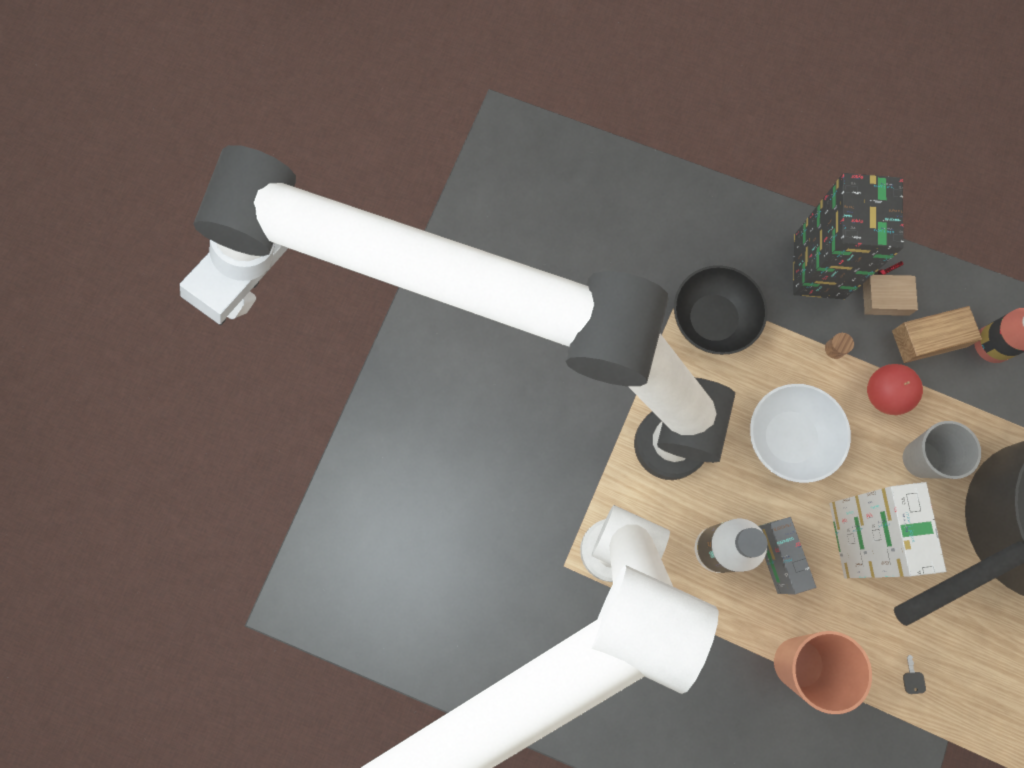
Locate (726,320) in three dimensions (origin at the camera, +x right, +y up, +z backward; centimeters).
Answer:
(27.2, 8.1, -111.7)

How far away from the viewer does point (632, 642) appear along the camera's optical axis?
509 millimetres

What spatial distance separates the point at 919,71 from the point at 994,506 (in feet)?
4.73

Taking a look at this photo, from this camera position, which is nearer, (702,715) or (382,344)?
(702,715)

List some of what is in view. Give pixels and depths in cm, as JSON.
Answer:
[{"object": "bottle", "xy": [731, 546], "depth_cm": 92.5}, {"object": "key", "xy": [913, 679], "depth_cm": 101.9}]

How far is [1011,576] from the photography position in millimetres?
1009

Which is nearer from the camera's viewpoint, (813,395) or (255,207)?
(255,207)

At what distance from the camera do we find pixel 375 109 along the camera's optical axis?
2.05 m

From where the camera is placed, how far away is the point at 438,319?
3.689 ft

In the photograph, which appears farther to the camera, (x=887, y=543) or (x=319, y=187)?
(x=319, y=187)

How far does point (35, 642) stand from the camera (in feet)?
5.84

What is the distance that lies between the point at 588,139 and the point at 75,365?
131.2 cm

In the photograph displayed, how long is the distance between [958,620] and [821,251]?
18.25 inches

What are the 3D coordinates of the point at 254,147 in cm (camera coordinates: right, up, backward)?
(-59.3, 54.5, -202.8)

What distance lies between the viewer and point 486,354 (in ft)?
3.65

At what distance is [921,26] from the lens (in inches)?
82.43

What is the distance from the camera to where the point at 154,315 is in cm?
193.7

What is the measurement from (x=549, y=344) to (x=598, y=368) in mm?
422
